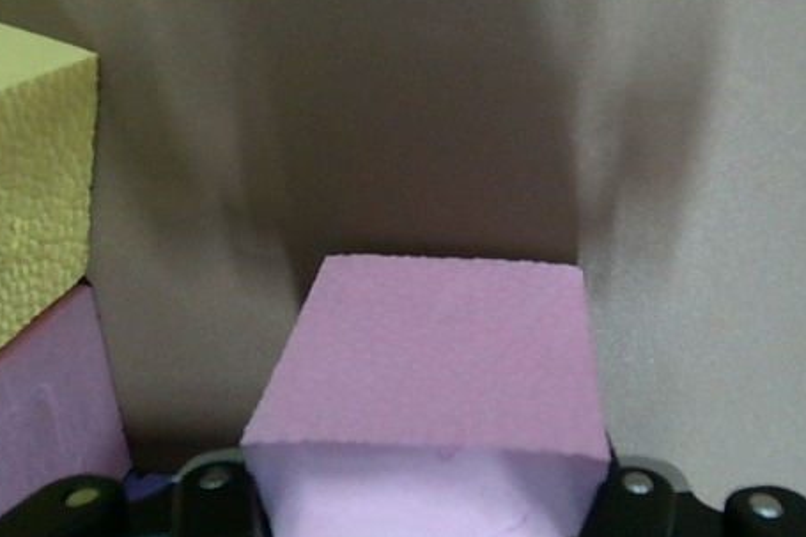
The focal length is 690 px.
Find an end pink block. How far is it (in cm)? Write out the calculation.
Location: (426, 449)
Edge pixels: (248, 427), (603, 427)
Span in the image = 603 - 248 = 355 px
Real span ≈ 5.8 cm
Distance = focal length * real span / span in the image = 690 * 5.8 / 355 = 11.3 cm
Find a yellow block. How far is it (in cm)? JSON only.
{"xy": [6, 94], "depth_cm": 12.5}
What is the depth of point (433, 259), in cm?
16.3
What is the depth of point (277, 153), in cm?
15.7
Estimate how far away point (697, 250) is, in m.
0.16
